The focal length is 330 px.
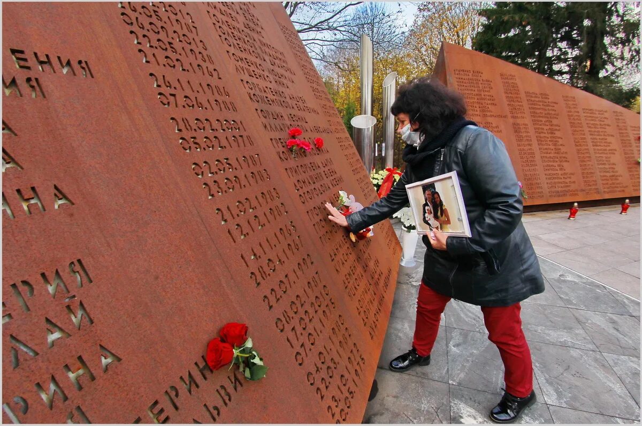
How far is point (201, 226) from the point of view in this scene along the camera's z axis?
114 cm

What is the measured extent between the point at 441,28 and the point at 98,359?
67.2 feet

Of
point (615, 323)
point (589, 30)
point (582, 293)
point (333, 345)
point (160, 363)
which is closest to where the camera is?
point (160, 363)

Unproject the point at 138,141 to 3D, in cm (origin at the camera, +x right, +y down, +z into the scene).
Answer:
(-57, -23, 103)

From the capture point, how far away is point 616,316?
3119mm

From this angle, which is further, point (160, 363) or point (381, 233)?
point (381, 233)

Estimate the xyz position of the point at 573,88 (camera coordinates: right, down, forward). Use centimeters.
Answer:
(694, -343, 901)

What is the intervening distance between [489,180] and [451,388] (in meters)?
1.46

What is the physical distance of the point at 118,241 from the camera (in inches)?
34.4

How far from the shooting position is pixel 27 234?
71 cm

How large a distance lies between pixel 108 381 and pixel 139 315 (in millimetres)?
158

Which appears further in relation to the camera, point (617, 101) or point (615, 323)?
point (617, 101)

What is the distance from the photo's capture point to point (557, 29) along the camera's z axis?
15.9m

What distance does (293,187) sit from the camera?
6.16 ft

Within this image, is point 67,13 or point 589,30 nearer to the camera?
point 67,13

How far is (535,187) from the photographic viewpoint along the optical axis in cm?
795

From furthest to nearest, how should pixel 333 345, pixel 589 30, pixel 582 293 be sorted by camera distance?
pixel 589 30 > pixel 582 293 > pixel 333 345

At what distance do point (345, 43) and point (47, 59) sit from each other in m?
17.7

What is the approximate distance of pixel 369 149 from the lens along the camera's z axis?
7051 millimetres

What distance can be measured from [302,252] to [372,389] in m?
1.16

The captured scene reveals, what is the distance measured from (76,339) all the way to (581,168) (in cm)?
1091

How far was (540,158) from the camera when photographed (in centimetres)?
813

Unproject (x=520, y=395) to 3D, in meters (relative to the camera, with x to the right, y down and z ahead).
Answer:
(1.16, 1.06, 1.91)
